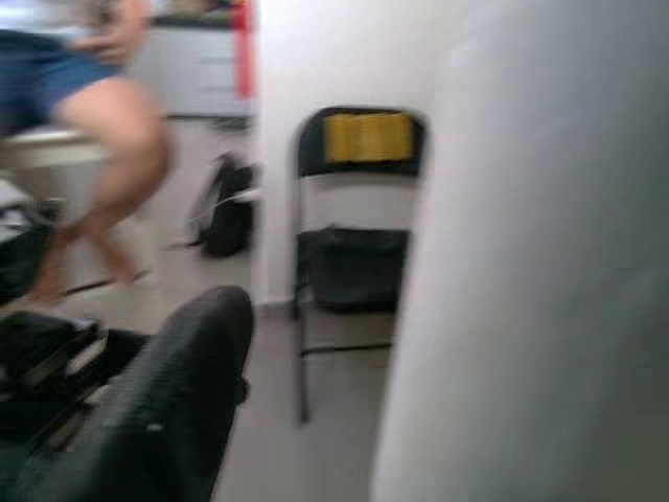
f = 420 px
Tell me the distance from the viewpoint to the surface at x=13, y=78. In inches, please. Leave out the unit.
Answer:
34.4
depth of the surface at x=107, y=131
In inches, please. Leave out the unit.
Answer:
36.1
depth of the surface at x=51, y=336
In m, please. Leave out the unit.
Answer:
0.192
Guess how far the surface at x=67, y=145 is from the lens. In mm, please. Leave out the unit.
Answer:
931
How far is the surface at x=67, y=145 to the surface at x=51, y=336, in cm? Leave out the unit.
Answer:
91.6
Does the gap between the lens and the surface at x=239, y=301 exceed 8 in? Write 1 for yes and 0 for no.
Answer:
0
